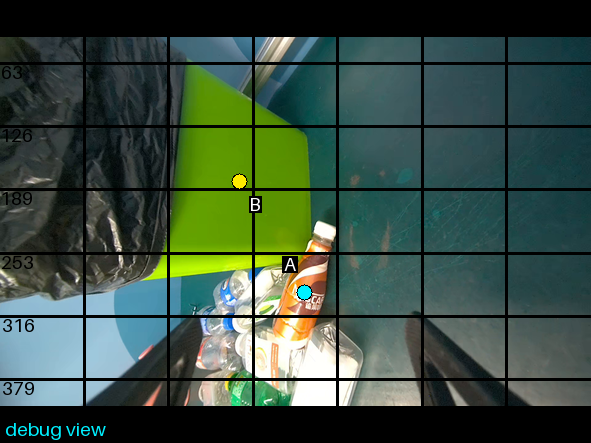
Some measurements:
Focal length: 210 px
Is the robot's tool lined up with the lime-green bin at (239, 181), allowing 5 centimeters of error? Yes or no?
no
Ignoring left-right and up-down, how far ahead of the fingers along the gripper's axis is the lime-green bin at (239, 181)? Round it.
~19 centimeters
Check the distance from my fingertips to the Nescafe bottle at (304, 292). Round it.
~19 centimeters
